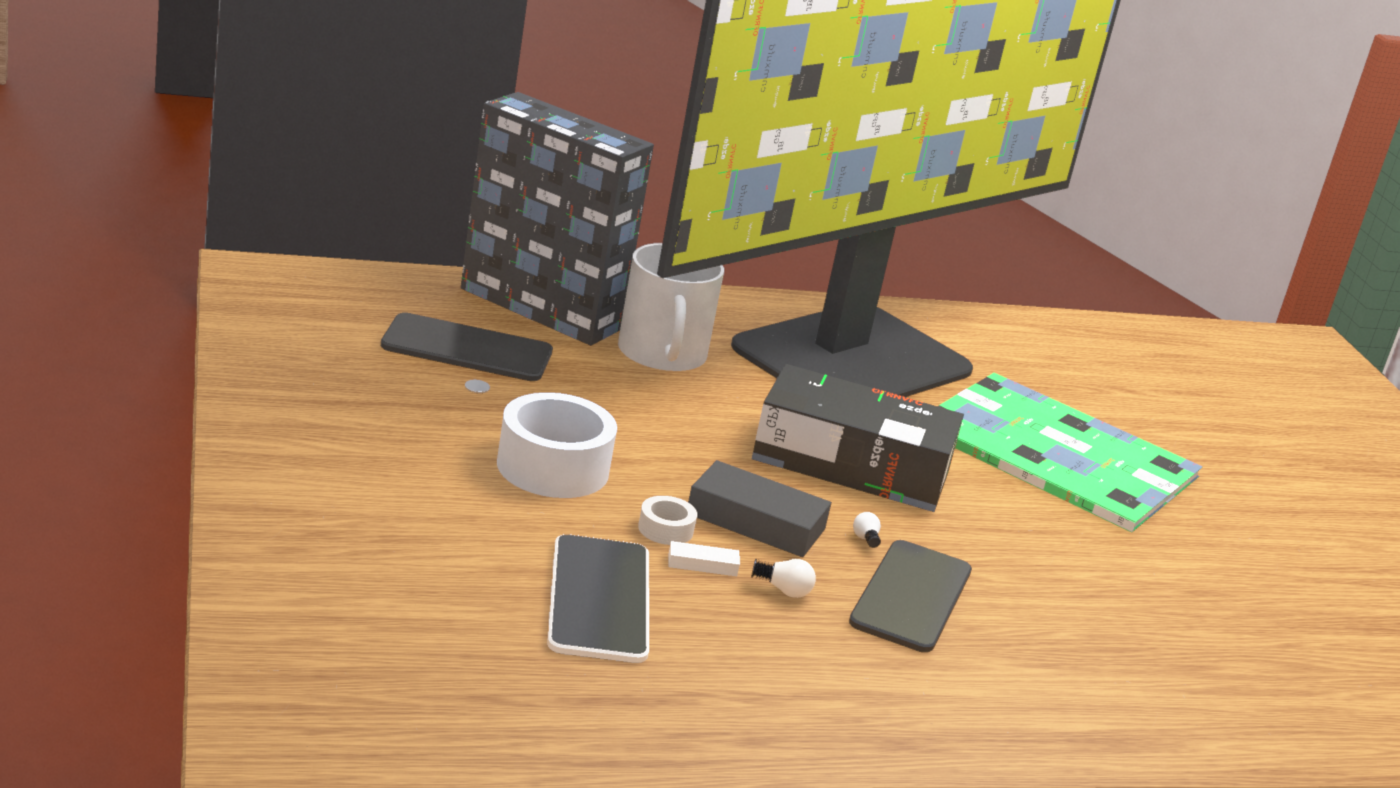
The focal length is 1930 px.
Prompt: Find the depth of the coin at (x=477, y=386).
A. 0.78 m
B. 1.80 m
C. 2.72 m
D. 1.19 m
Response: B.

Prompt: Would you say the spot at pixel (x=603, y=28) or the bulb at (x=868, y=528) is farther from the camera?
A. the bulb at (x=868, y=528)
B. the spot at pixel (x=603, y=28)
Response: B.

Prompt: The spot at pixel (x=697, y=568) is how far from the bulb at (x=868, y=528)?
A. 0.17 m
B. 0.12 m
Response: A.

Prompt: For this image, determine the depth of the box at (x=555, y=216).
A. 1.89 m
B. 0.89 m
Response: A.

